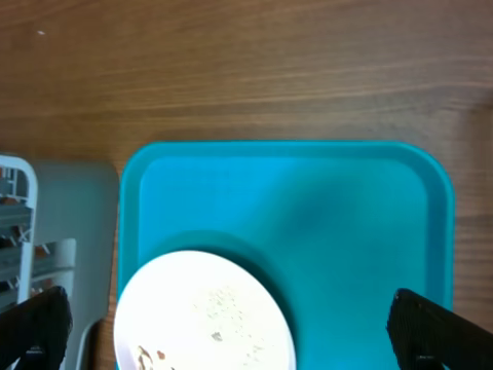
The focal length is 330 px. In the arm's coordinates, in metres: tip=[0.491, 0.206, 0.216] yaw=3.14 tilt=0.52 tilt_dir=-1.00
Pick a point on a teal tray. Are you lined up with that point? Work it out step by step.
Teal tray: at (326, 212)
Going straight down, the gripper lands at: (301, 222)
Offset right in the image ≈ 0.023 m
Offset up in the image ≈ 0.009 m
Image right, in the arm's axes = (cos(yaw), sin(yaw)) = (cos(3.14), sin(3.14)) = (-1.000, 0.002)
Image up, in the arm's axes = (-sin(yaw), cos(yaw)) = (-0.002, -1.000)
Move = offset right * image right + offset up * image up = 0.023 * (-1.000, 0.002) + 0.009 * (-0.002, -1.000) = (-0.023, -0.009) m
New position = tip + move = (0.491, 0.206) + (-0.023, -0.009) = (0.468, 0.197) m
Distance to move = sqrt((-0.023)^2 + (-0.009)^2) = 0.025 m
Lined up (within 0.02 m)? 0.025 >= 0.02, so no
